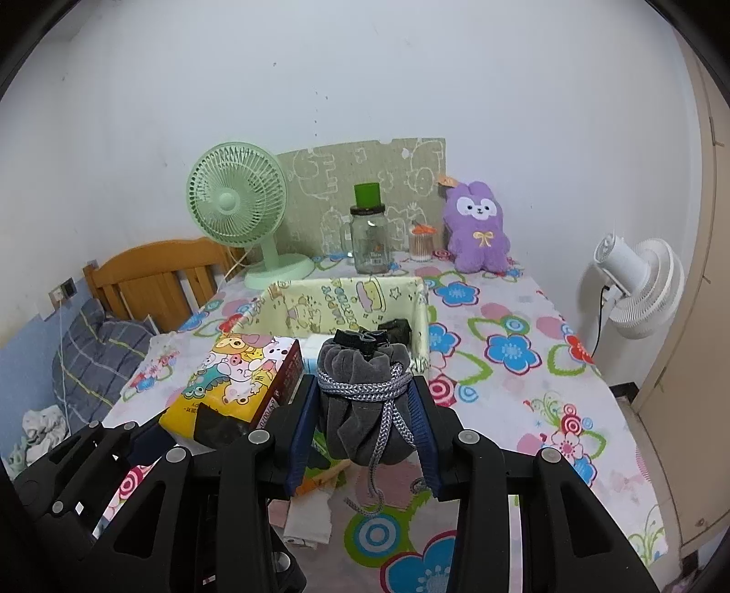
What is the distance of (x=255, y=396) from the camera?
11.3 centimetres

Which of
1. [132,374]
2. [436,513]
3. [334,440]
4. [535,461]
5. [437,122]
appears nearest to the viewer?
[535,461]

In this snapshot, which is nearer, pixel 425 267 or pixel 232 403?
pixel 232 403

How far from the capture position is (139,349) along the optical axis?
74.1 cm

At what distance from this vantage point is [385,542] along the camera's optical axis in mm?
166

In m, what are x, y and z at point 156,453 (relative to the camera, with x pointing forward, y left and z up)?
(0.094, 0.098, -0.067)

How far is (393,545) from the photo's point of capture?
0.535ft

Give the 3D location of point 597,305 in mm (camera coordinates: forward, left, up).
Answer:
(693, -781, 23)

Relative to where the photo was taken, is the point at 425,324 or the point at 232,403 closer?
the point at 232,403

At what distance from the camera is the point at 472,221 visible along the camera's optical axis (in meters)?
0.529

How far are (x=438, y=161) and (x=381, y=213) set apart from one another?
0.215 metres

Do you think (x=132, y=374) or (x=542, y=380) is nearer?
(x=542, y=380)

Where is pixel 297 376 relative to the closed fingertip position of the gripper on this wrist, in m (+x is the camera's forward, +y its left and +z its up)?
(0.015, 0.036, 0.003)

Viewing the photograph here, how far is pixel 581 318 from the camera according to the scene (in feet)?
2.381

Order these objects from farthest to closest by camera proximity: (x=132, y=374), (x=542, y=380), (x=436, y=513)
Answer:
(x=132, y=374)
(x=542, y=380)
(x=436, y=513)

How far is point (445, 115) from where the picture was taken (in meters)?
0.511

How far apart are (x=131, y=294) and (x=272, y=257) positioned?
0.772m

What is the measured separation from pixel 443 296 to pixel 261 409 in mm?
416

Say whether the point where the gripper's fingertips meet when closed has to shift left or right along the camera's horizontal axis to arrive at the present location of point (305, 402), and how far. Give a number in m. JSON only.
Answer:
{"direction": "left", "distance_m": 0.022}

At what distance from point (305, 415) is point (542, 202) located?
756 millimetres

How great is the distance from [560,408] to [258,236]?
0.568 metres

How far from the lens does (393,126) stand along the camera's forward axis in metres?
0.543

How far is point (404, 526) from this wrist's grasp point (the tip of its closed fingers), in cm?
14.7

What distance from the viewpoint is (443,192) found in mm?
612

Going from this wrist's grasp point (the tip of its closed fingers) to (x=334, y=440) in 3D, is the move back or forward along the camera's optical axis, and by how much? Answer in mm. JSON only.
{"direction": "back", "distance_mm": 23}

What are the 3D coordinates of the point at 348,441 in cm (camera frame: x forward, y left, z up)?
(10.3, 0.6, -5.1)

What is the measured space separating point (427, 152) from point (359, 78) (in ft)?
0.805
